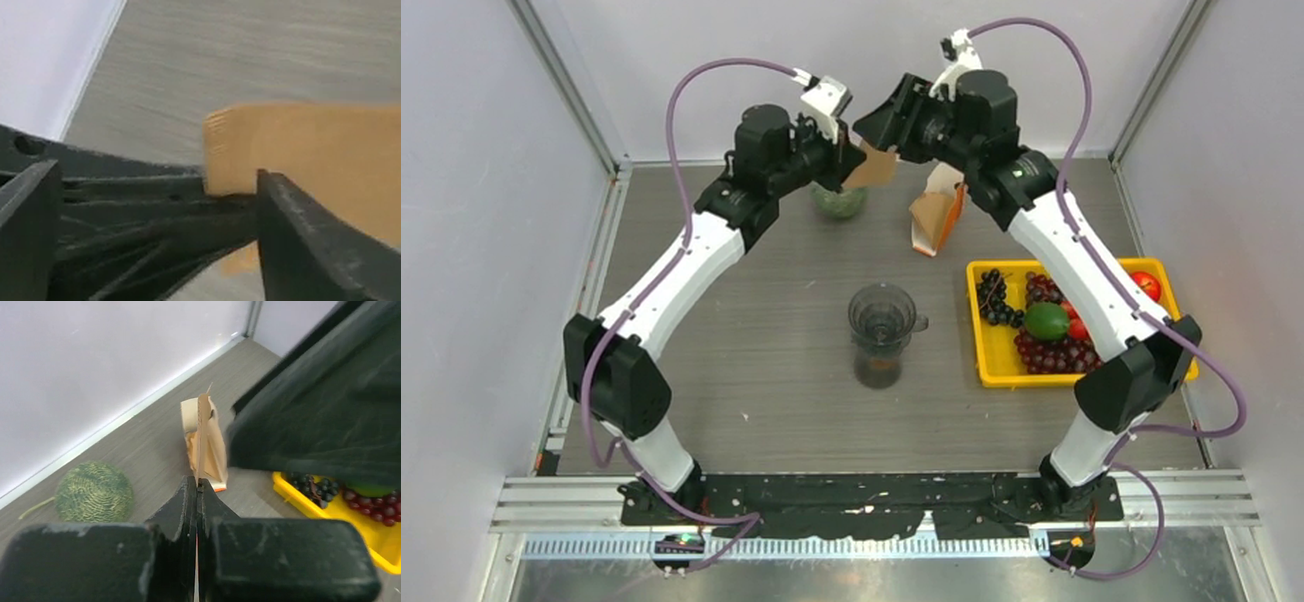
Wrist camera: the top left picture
Q: For this image, determine the depth of the surface at column 392, row 52. In meters, please. No need to be exact.
A: About 0.55 m
Q: So how far away from us is the surface at column 371, row 17 in this picture, in meters? No need to be exact.
A: About 0.57 m
Q: The surface at column 168, row 104 is how far from the camera, in meters? No need to be exact.
A: About 0.69 m
Q: nearer the camera? the surface at column 329, row 273 or the coffee filter at pixel column 368, row 174
A: The surface at column 329, row 273
Q: Where along the depth axis is the surface at column 227, row 245, counting from the camera, in meters? No need to be exact.
A: About 0.20 m
Q: I want to know how far the surface at column 291, row 250 is from the camera. In meters, please. No need to be exact.
A: About 0.11 m
Q: distance from camera to the surface at column 351, row 242, in meters? No need to be exact.
A: About 0.10 m
